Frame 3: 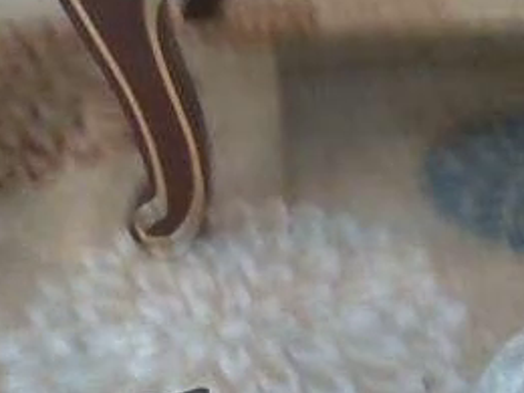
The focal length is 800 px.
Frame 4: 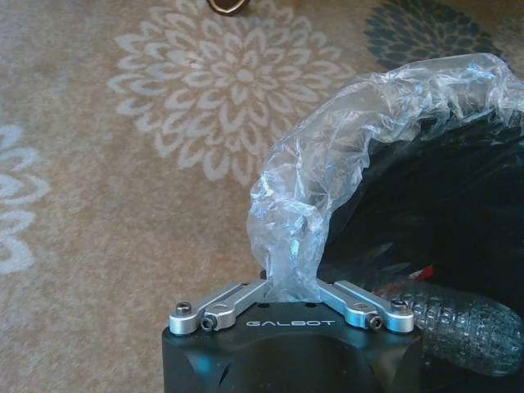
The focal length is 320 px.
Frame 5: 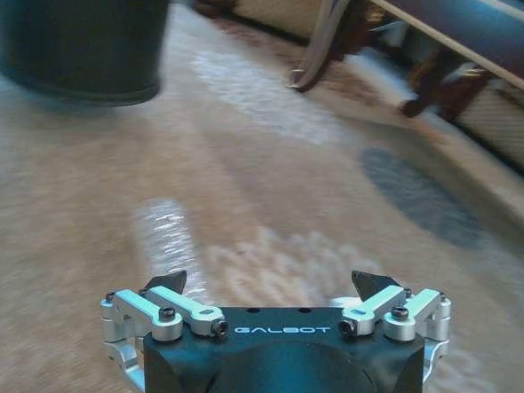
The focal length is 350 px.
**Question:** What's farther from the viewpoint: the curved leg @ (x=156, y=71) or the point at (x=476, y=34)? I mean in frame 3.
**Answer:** the point at (x=476, y=34)

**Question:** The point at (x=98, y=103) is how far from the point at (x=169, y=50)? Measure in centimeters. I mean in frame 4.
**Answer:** roughly 16.6cm

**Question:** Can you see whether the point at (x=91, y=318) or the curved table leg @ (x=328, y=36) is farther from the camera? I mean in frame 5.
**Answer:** the curved table leg @ (x=328, y=36)

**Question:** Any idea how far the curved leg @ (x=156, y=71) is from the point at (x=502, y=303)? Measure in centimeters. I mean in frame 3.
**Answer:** roughly 41.8cm

